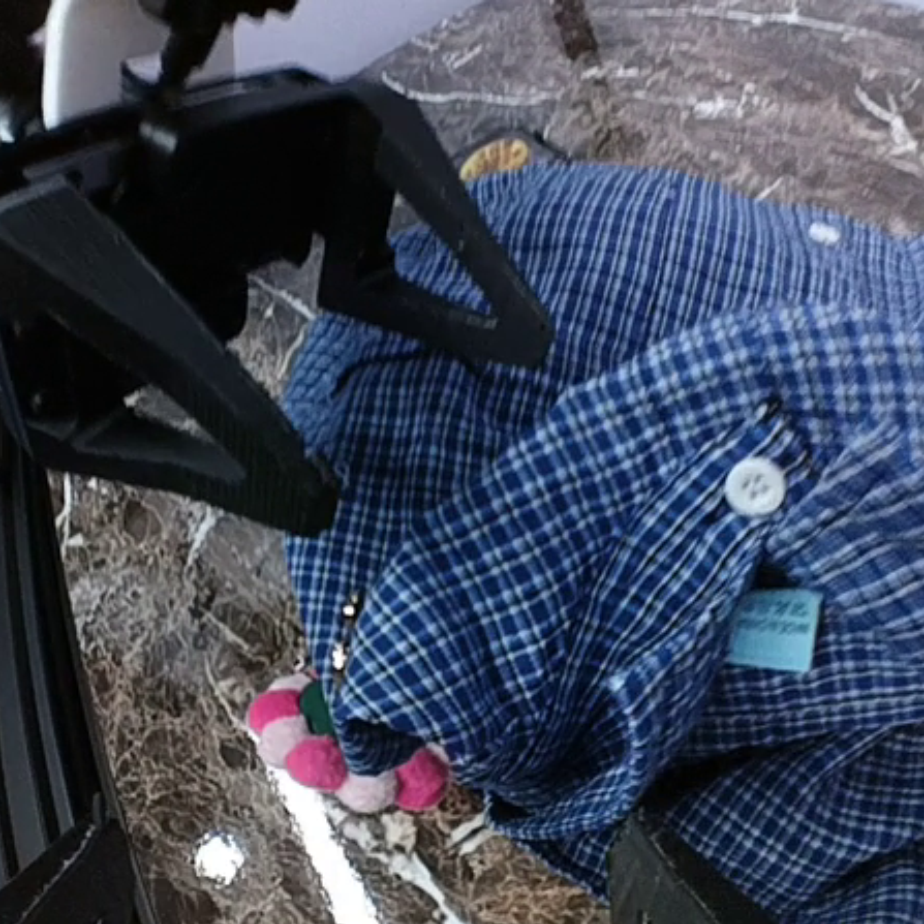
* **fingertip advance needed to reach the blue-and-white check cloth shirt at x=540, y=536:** 64mm.
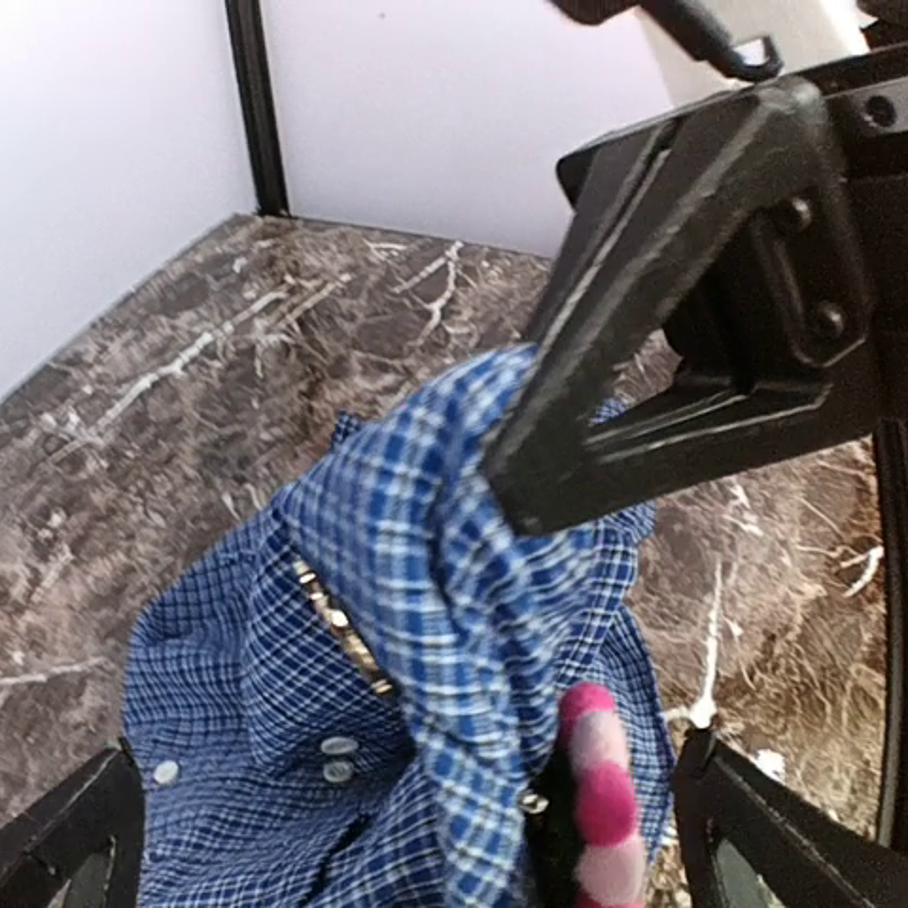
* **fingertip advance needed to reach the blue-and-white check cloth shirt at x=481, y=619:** 17mm.
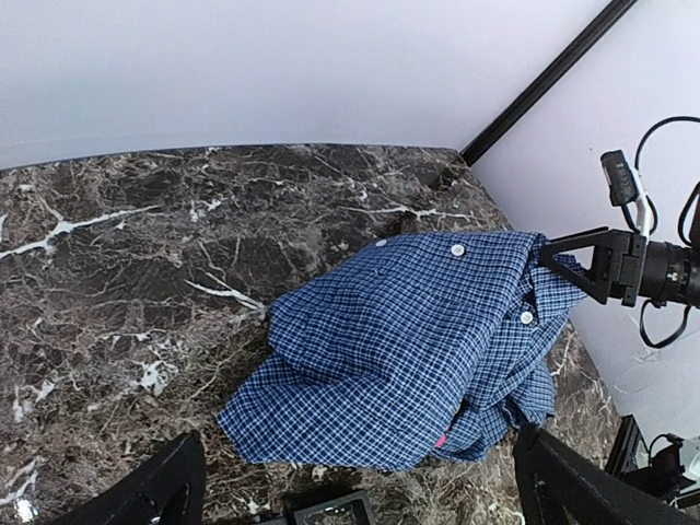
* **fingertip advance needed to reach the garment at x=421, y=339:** 174mm.
